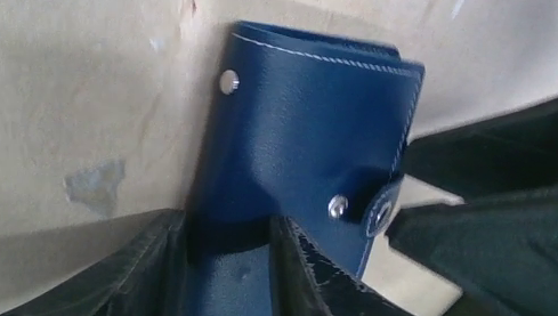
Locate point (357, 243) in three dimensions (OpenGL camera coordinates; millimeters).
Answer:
(29, -31, -184)

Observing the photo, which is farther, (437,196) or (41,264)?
(437,196)

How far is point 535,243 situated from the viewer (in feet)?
0.434

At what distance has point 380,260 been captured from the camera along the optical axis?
0.238 m

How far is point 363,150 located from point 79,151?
9.0 cm

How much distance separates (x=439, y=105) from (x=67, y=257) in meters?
0.159

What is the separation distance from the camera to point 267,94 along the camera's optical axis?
0.138m

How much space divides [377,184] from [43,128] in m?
0.111

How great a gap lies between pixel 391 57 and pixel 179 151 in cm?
7.5

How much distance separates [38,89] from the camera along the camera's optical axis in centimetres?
11.1

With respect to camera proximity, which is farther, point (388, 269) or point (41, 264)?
point (388, 269)

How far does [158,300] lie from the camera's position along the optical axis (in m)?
0.112

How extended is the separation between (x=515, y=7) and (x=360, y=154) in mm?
115

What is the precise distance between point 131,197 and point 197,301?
0.135 feet

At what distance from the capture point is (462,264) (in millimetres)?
143

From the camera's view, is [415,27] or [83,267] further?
[415,27]

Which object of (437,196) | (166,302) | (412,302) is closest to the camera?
(166,302)

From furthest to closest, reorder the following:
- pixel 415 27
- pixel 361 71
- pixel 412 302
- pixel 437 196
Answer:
pixel 412 302, pixel 437 196, pixel 415 27, pixel 361 71

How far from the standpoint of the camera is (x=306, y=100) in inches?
5.72

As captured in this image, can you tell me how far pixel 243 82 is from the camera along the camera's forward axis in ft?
0.445

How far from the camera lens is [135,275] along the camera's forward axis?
0.093 meters

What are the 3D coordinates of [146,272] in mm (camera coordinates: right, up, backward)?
(-27, -23, -99)

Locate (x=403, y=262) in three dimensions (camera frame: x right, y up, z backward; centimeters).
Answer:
(6.2, -5.2, -25.2)
